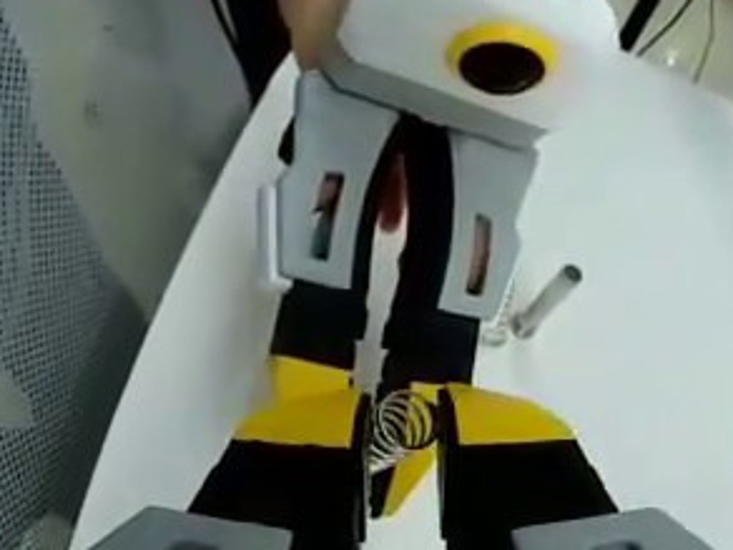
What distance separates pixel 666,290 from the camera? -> Depth: 345 mm.
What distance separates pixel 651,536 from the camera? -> Depth: 60 mm.
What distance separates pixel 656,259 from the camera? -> Depth: 360 mm.
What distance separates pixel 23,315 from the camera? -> Depth: 211 mm.
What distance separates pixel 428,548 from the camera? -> Depth: 220 mm.
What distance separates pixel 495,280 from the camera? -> Depth: 165 mm.
